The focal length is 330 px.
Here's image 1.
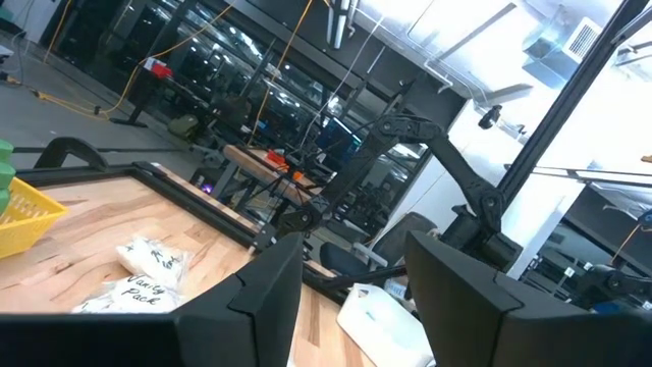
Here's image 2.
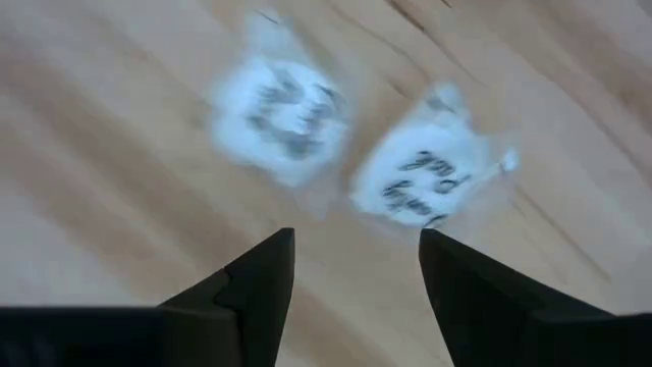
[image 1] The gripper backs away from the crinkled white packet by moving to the right.
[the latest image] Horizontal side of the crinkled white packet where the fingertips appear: left
